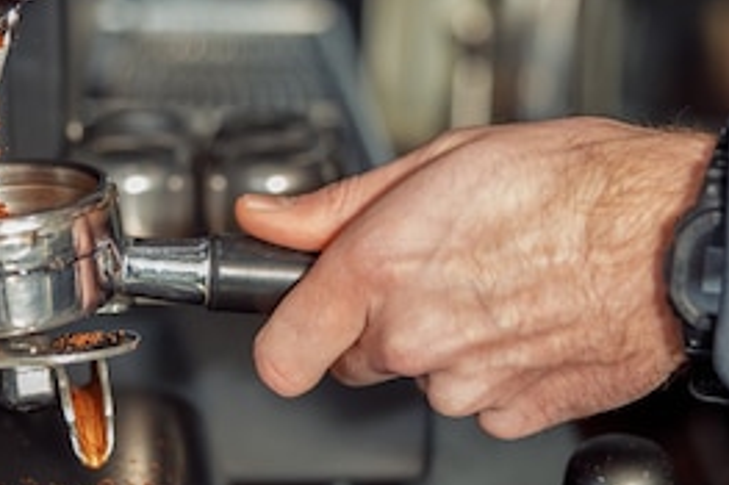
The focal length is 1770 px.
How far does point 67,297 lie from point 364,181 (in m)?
0.16

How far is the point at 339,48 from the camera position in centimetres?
180

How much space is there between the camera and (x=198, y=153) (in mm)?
1098

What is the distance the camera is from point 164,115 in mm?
1140

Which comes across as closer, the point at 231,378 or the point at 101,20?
the point at 231,378

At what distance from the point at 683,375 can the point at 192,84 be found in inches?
33.3

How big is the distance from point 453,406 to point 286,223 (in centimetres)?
11

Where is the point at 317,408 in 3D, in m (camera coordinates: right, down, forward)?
(-0.03, 0.09, 0.98)

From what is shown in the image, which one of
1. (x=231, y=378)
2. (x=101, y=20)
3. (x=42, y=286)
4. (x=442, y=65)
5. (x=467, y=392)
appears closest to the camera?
(x=42, y=286)

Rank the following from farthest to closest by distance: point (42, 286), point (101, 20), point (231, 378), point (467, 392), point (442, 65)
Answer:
point (442, 65) > point (101, 20) > point (231, 378) > point (467, 392) > point (42, 286)

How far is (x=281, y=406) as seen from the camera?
97 centimetres

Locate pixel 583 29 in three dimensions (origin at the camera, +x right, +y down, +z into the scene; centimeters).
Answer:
(29, -29, 240)

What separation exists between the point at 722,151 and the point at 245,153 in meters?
0.41

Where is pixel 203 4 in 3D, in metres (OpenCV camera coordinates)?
(-0.18, -0.27, 2.02)

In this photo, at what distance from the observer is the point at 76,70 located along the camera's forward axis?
115 cm

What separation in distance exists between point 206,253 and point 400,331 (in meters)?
0.09

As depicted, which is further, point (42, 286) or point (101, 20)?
point (101, 20)

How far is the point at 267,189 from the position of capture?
1033 mm

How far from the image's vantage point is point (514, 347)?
29.5 inches

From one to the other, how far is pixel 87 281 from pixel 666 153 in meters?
0.24

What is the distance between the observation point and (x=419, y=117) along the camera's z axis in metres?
3.02

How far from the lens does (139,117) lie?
43.9 inches

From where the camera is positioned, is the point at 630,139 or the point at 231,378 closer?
the point at 630,139
